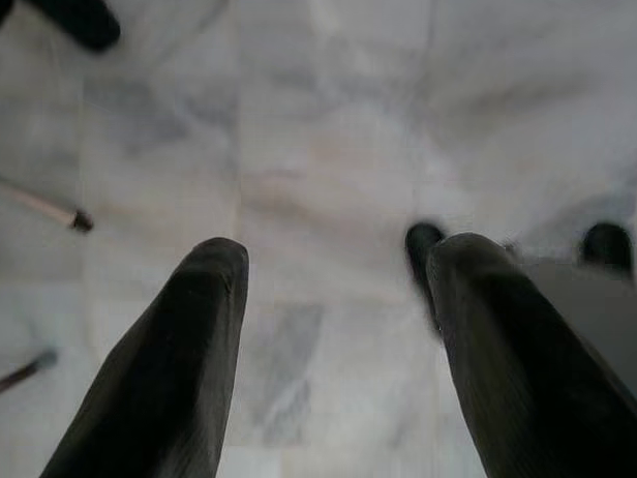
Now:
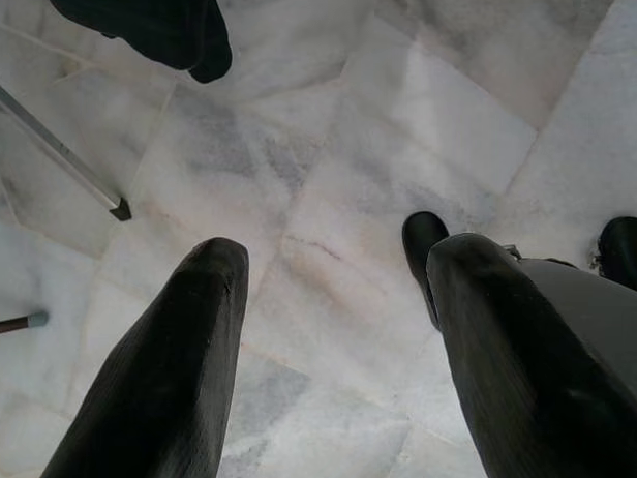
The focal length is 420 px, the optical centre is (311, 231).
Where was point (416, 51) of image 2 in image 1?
out of view
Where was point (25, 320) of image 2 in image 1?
[33, 366]
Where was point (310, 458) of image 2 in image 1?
[356, 381]
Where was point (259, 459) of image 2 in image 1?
[308, 403]
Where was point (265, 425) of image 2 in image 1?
[300, 366]
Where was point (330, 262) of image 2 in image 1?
[293, 183]
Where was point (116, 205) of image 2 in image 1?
[72, 220]
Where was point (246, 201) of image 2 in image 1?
[192, 161]
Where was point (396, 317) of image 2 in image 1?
[377, 207]
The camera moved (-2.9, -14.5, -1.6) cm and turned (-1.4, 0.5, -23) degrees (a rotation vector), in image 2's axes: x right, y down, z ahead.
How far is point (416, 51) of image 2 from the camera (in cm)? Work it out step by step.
Match in image 1: out of view, so can't triangulate
Depth by eye ≈ 63.8 cm
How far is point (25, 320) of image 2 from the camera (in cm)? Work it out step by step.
Match in image 1: (33, 366)
Lens distortion: small
Corrected for the turn = (33, 366) rotated by (1.4, -0.5, 23) degrees = (0, 236)
Disparity in y = 236 - 320 = -84 px
Pixels from centre = 236 - 231 = 5 px
Depth = (focal length × move down - pixels from centre × move ahead) / disparity = (420 × (-14.5) - 5 × (-1.6)) / (-84) = (-6090 - (-8)) / (-84) = -6082 / (-84) = 72.4 cm
